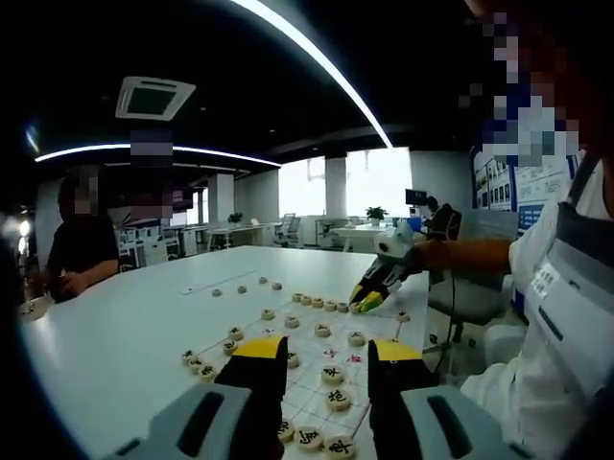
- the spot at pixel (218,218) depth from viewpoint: 588.7 centimetres
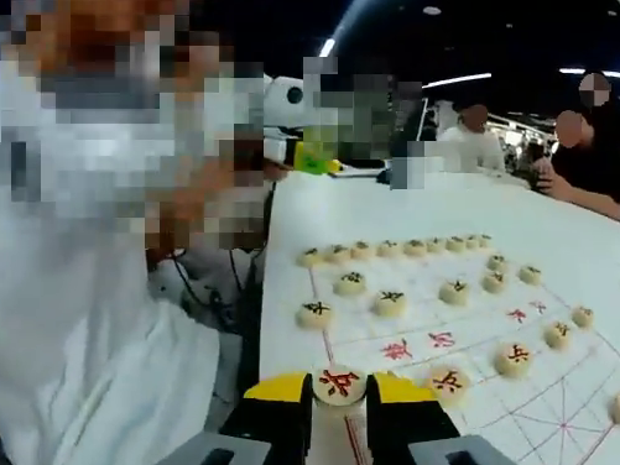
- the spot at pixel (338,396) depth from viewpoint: 9.4 centimetres
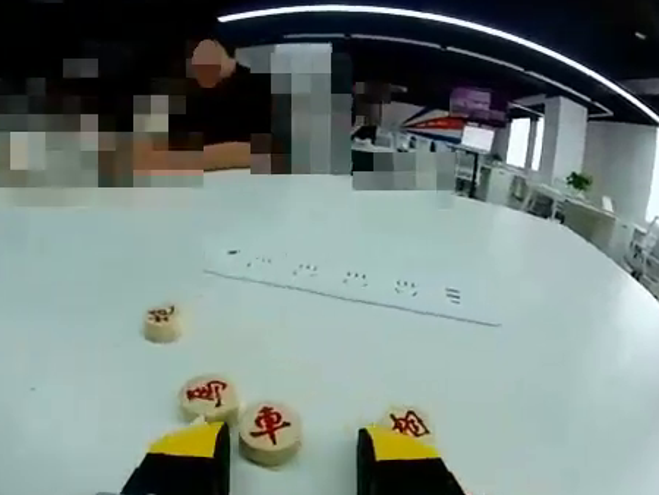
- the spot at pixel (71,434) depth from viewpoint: 8.2 centimetres
